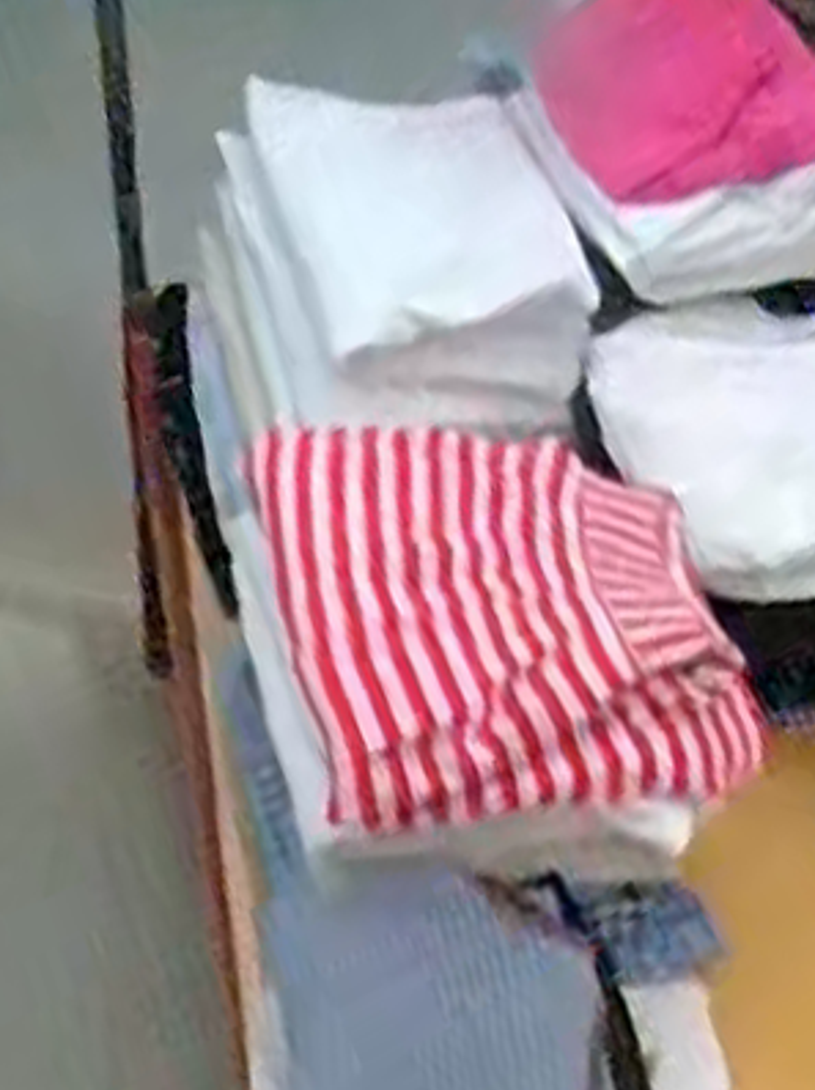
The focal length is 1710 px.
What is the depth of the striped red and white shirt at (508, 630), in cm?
88.8
